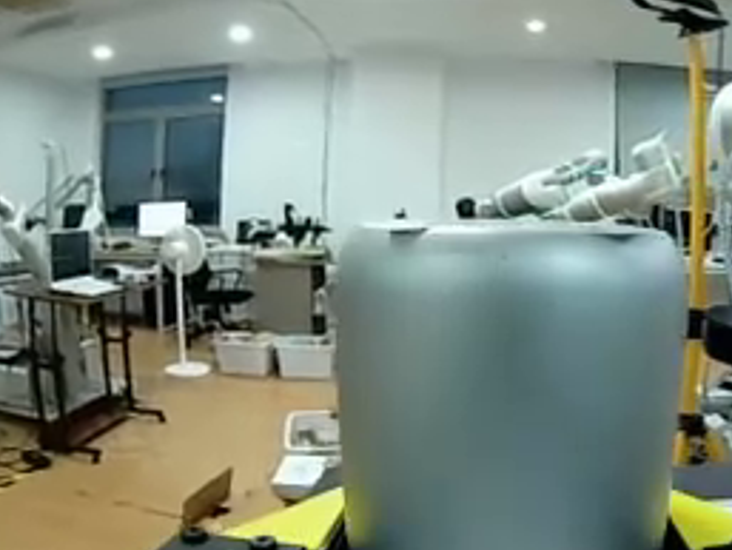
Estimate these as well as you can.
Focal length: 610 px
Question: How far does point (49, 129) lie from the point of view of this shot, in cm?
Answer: Roughly 532 centimeters.

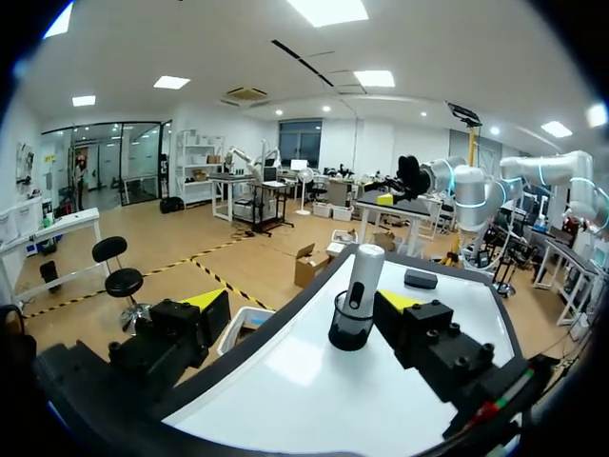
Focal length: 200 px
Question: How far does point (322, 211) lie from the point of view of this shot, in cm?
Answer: Roughly 414 centimeters.

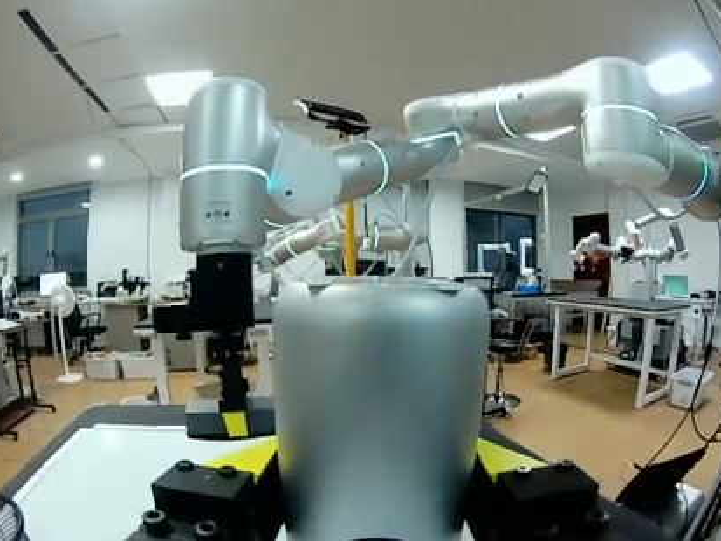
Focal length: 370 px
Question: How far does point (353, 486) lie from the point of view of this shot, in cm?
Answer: Roughly 7 centimeters.

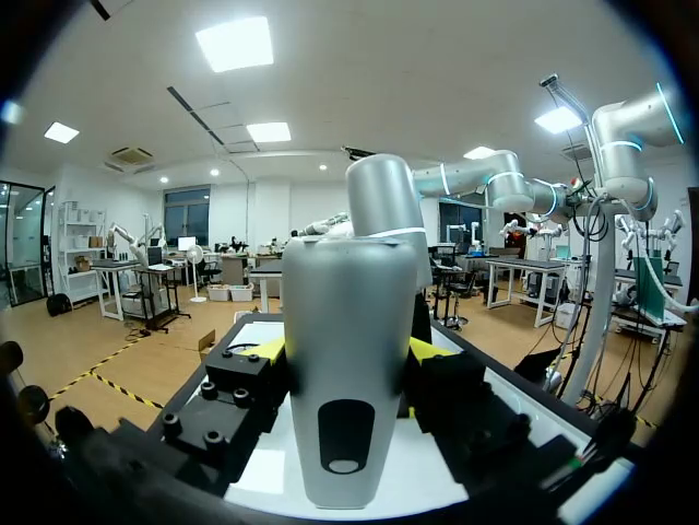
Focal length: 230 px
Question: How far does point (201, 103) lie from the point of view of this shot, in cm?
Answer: Roughly 177 centimeters.

